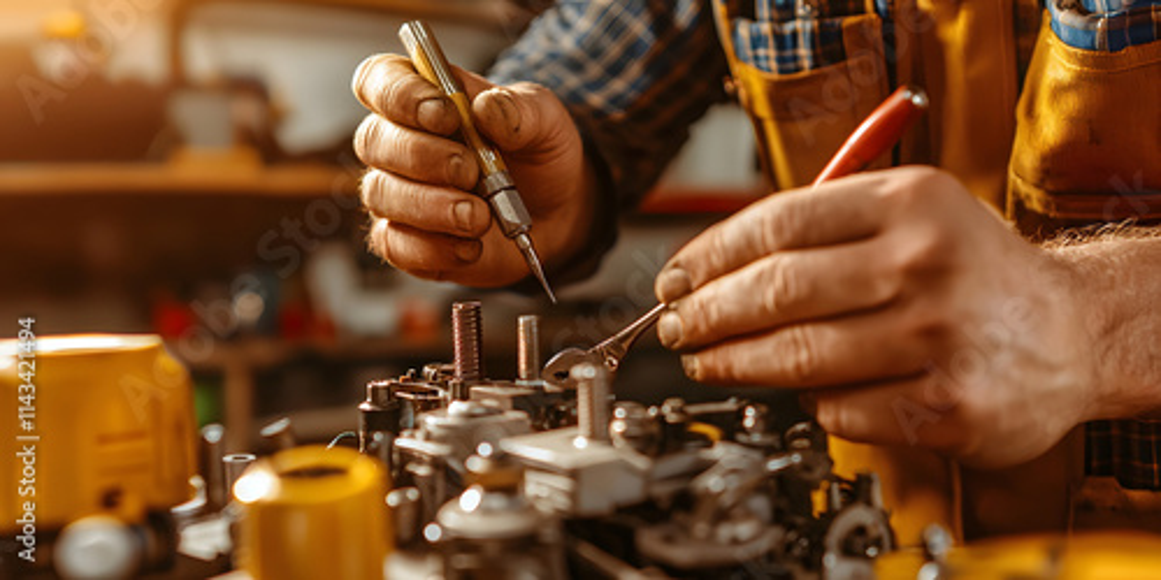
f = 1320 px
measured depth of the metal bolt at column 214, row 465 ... 54.3 cm
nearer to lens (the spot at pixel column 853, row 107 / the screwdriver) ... the screwdriver
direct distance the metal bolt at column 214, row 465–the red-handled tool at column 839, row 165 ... 29.5 cm
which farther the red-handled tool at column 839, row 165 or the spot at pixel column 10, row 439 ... the red-handled tool at column 839, row 165
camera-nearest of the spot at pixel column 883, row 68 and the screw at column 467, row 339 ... the screw at column 467, row 339
